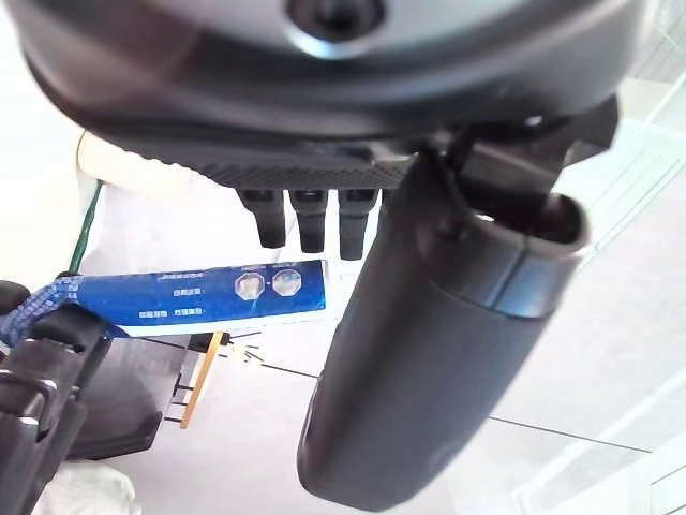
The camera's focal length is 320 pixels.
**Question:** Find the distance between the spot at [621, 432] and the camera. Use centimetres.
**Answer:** The spot at [621, 432] sits about 91.6 centimetres away.

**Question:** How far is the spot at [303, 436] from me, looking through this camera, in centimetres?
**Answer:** That's 9.6 centimetres.

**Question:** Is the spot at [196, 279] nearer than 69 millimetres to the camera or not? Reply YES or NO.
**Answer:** NO

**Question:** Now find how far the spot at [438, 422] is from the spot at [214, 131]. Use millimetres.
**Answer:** About 67 millimetres.

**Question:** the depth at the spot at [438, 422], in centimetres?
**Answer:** 6.6 centimetres.

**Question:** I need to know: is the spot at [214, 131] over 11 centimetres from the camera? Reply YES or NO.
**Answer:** NO

